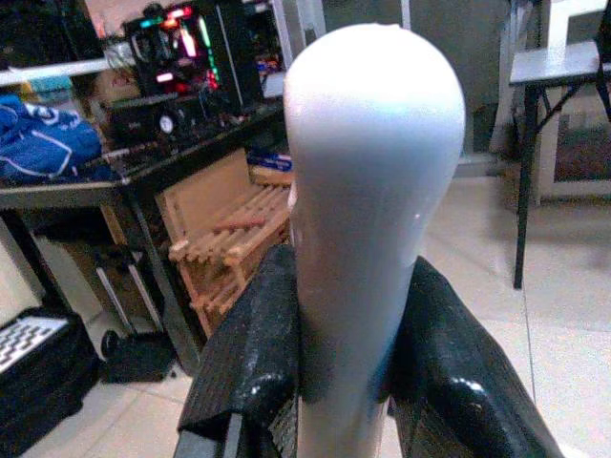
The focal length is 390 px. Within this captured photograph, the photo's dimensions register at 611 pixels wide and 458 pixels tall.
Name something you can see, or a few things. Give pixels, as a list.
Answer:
- white knob-ended broom handle [368,190]

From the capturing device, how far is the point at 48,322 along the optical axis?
4.144 ft

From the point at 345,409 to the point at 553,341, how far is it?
1.196 metres

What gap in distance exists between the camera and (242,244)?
98.7 cm

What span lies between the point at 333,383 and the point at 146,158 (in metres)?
1.154

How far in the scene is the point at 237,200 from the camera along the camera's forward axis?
127.2 centimetres

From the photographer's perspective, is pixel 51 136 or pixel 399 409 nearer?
pixel 399 409

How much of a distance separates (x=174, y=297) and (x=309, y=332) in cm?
108.3

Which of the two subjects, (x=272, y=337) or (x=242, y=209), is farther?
(x=242, y=209)

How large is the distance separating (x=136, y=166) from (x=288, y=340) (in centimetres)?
109.8

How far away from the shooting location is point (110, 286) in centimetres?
124.6

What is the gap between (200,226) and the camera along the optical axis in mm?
1161

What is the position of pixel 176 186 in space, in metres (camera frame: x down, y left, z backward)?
(-0.114, 0.372, -1.109)

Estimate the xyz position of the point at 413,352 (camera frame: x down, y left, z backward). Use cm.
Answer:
(2.1, -1.8, -6.6)

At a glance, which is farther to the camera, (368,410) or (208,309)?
(208,309)

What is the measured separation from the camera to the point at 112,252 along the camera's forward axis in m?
1.183

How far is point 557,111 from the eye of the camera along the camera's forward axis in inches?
43.88

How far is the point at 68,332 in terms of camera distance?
121.0 cm
